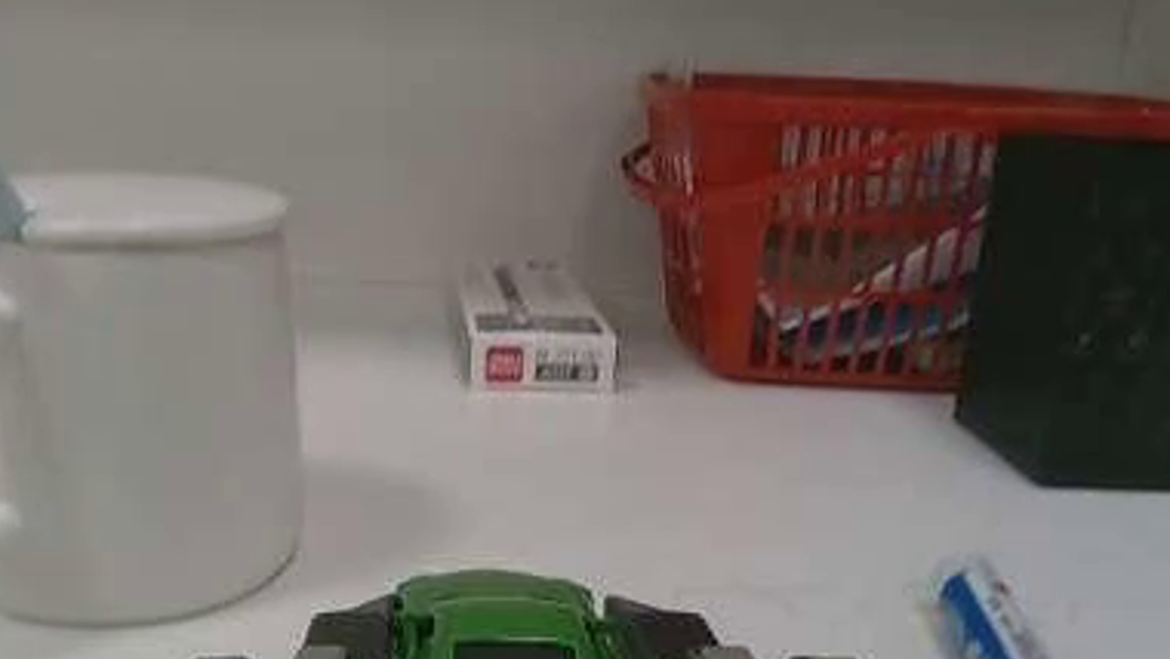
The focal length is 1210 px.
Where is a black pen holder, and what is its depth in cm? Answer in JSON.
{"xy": [1140, 275], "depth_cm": 36.3}
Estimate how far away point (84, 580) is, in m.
0.270
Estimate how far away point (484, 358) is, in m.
0.456
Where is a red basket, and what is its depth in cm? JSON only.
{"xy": [817, 201], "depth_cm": 44.9}
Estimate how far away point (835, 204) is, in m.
0.449
